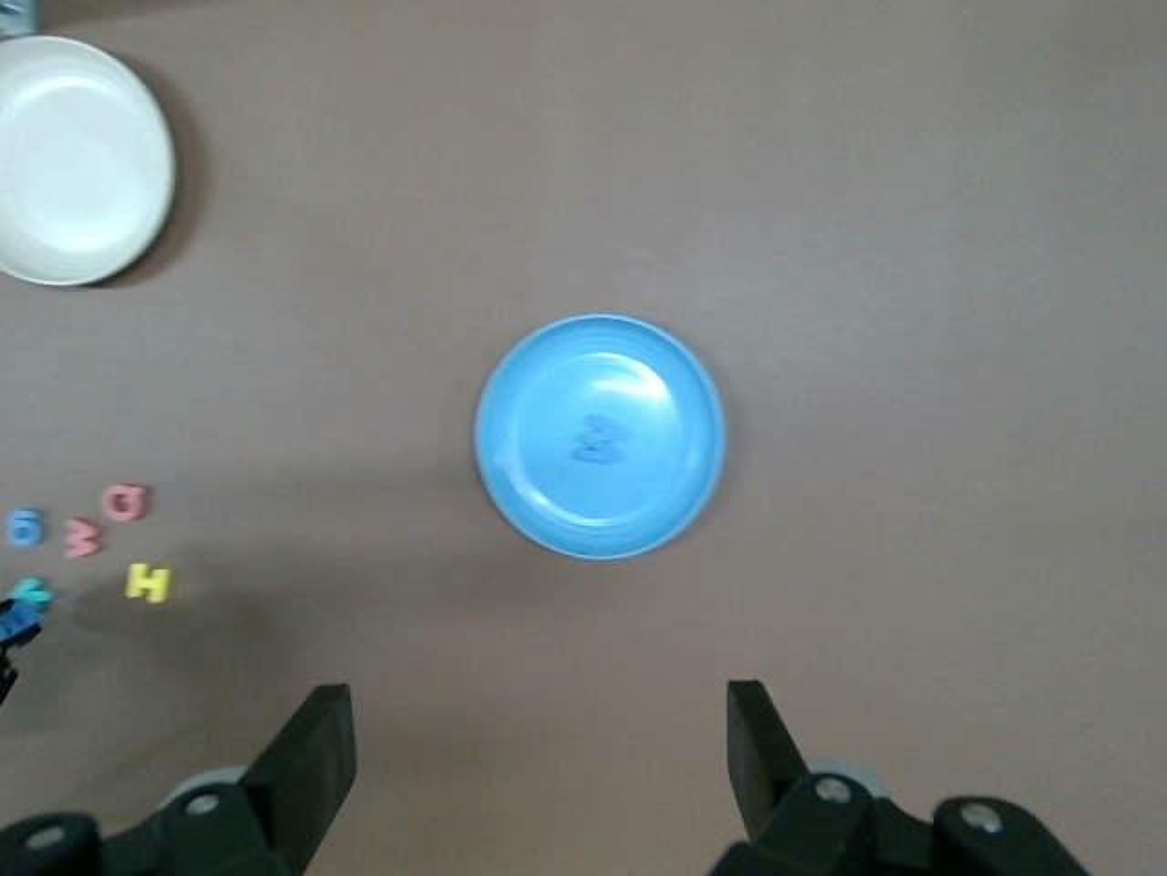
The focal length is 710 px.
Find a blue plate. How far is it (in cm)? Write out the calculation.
Location: (602, 424)
Endpoints: (476, 437), (722, 437)
Size in the image = 722 - 476 = 246 px
Physical size ≈ 19.9 cm
Depth = focal length × physical size / size in the image = 710 × 19.9 / 246 = 57.4 cm
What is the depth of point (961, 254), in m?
0.563
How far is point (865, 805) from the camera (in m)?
0.103
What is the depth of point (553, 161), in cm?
57.6
